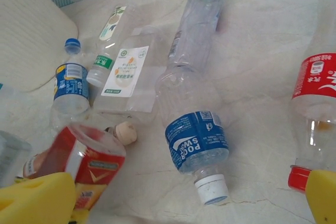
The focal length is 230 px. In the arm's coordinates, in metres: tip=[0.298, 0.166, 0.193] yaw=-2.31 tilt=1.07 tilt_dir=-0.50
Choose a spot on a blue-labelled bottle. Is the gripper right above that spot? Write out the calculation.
Blue-labelled bottle: pixel (194, 139)
Where the gripper would land: (262, 217)
Gap right in the picture ≈ -0.046 m
Gap up in the picture ≈ 0.068 m
Picture right, in the arm's axes = (cos(yaw), sin(yaw)) = (cos(-2.31), sin(-2.31)) = (-0.674, -0.739)
Picture up, in the arm's axes = (-sin(yaw), cos(yaw)) = (0.739, -0.674)
Move = gap right × picture right + gap up × picture up = -0.046 × (-0.674, -0.739) + 0.068 × (0.739, -0.674) = (0.081, -0.012) m
Goal = tip + move = (0.298, 0.166) + (0.081, -0.012) = (0.379, 0.154) m
Distance to move = √(0.081² + (-0.012)²) = 0.082 m
Lined up (within 0.02 m)? 0.082 ≥ 0.02, so no
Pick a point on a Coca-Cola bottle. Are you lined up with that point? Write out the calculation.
Coca-Cola bottle: pixel (330, 89)
Where the gripper would land: (262, 217)
Gap right in the picture ≈ 0.084 m
Gap up in the picture ≈ 0.092 m
Picture right, in the arm's axes = (cos(yaw), sin(yaw)) = (cos(-2.31), sin(-2.31)) = (-0.674, -0.739)
Picture up, in the arm's axes = (-sin(yaw), cos(yaw)) = (0.739, -0.674)
Move = gap right × picture right + gap up × picture up = 0.084 × (-0.674, -0.739) + 0.092 × (0.739, -0.674) = (0.011, -0.124) m
Goal = tip + move = (0.298, 0.166) + (0.011, -0.124) = (0.309, 0.042) m
Distance to move = √(0.011² + (-0.124)²) = 0.124 m
Lined up (within 0.02 m)? 0.124 ≥ 0.02, so no
